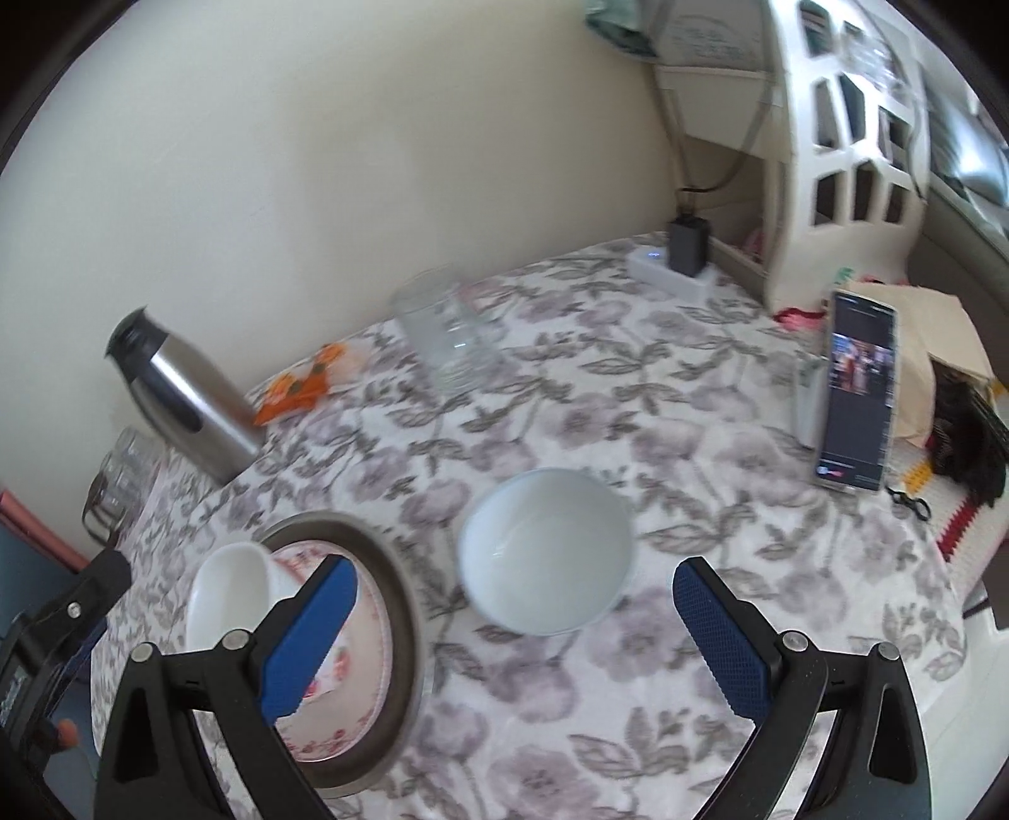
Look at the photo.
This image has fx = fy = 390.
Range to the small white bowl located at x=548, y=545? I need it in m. 0.269 m
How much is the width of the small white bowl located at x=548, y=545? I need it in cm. 11.4 cm
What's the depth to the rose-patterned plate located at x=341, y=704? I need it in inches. 8.6 in
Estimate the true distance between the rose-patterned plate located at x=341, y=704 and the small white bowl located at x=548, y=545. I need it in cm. 20.0 cm
